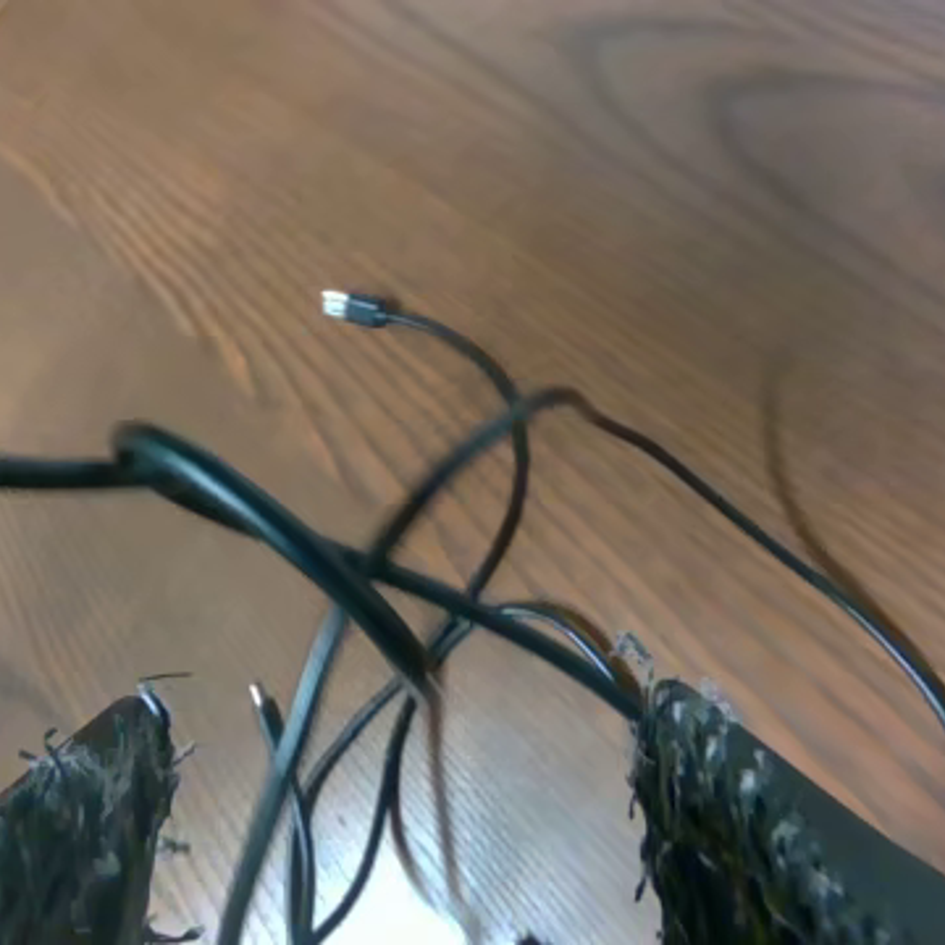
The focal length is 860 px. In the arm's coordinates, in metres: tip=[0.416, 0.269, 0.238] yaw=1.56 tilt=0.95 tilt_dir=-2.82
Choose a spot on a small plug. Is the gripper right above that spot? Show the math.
Small plug: at (347, 305)
Spot straight below the gripper: (666, 850)
Error right in the image: about -0.120 m
Error up in the image: about 0.253 m
Image right, in the arm's axes = (cos(yaw), sin(yaw)) = (cos(1.56), sin(1.56)) = (0.011, 1.000)
Image up, in the arm's axes = (-sin(yaw), cos(yaw)) = (-1.000, 0.011)
Move = error right * image right + error up * image up = -0.120 * (0.011, 1.000) + 0.253 * (-1.000, 0.011) = (-0.254, -0.117) m
New position = tip + move = (0.416, 0.269) + (-0.254, -0.117) = (0.162, 0.152) m
Length of the move = sqrt((-0.254)^2 + (-0.117)^2) = 0.280 m
Lined up (within 0.02 m)? 0.280 >= 0.02, so no
